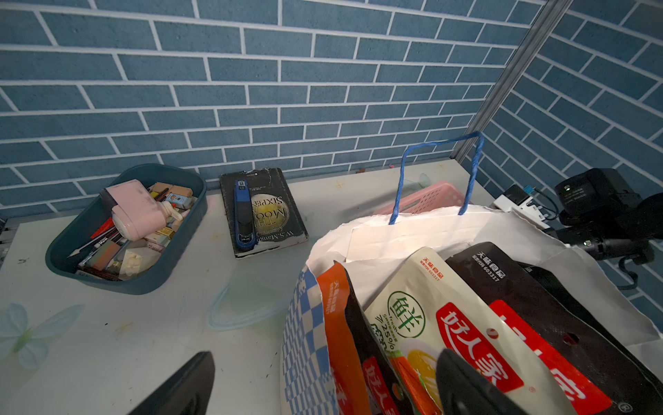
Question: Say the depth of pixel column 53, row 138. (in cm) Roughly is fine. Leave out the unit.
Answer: 39

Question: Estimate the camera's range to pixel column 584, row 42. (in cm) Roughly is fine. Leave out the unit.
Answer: 51

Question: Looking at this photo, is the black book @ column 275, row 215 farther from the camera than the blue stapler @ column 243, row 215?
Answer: Yep

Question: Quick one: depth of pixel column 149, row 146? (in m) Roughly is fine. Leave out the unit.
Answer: 0.45

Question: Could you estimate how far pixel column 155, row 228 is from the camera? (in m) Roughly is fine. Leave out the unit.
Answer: 0.41

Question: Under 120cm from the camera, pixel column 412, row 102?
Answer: Yep

